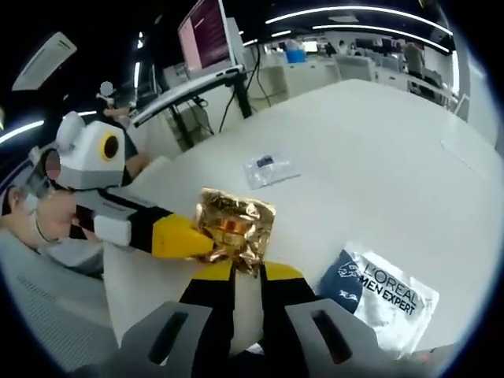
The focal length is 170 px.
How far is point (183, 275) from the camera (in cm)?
13.8
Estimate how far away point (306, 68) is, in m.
1.805
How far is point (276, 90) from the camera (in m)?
3.001
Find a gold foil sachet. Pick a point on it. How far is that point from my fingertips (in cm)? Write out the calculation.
Where the fingertips would meet: at (263, 258), depth ~ 12.8 cm
Gold foil sachet: at (239, 224), depth ~ 13.0 cm
Ahead = object depth - fingertip depth = 13.0 - 12.8 = 0.2 cm
Right of the fingertips ~ -1.9 cm
Down from the fingertips ~ -2.9 cm
Distance = sqrt(ahead**2 + right**2 + down**2) = sqrt(0.2**2 + (-1.9)**2 + (-2.9)**2) = 3.5 cm
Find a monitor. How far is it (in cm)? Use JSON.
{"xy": [213, 58], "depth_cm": 32.7}
